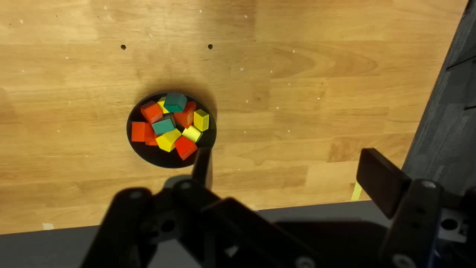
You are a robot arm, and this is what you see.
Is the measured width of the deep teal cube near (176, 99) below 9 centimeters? yes
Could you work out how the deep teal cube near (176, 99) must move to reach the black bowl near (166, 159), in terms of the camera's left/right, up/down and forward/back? left: 3.3 centimeters, down: 12.2 centimeters and forward: 5.1 centimeters
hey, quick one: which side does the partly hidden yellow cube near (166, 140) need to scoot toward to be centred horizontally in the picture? right
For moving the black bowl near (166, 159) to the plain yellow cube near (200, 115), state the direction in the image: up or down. up
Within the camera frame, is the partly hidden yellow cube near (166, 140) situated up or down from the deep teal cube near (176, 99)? down
